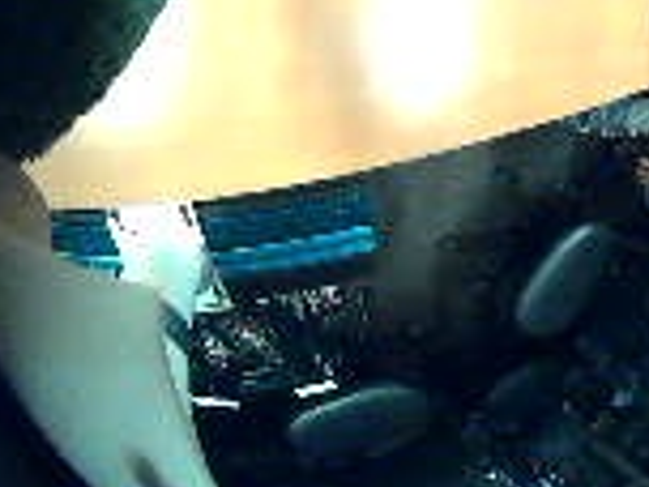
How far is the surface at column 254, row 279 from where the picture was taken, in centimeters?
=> 52.2
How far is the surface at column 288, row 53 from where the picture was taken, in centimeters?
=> 31.1
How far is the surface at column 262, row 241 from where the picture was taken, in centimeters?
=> 48.9
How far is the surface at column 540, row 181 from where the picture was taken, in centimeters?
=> 137.3
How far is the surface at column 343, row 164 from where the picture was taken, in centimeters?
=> 38.9
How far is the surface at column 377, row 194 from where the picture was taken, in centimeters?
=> 129.2
